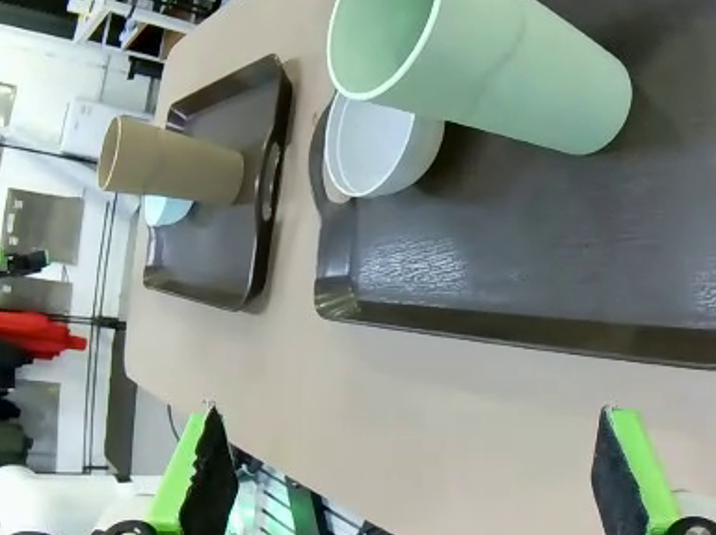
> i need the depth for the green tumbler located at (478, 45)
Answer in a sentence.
That's 27.6 cm.
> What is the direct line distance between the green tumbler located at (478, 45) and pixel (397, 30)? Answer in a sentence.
My estimate is 7.1 cm.
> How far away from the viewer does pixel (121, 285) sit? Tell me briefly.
Around 434.1 cm.
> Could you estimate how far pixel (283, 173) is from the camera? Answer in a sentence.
Pixel (283, 173) sits about 71.1 cm away.
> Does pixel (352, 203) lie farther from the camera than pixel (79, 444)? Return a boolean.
false
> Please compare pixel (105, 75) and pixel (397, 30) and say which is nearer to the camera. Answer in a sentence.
Pretty sure it's pixel (397, 30).
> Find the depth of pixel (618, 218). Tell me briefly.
Approximately 36.0 cm.
